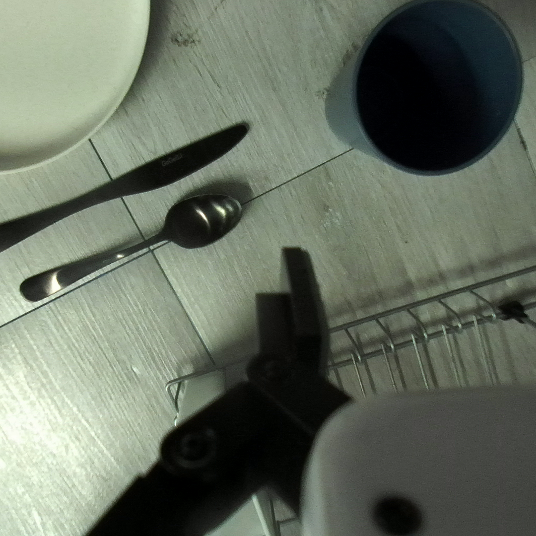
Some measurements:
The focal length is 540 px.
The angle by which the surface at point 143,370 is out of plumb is 90 degrees.
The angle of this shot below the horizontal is 77 degrees.
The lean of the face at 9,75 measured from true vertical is 90 degrees.
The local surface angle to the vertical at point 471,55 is 3 degrees.
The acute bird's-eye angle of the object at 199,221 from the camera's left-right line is 18 degrees.
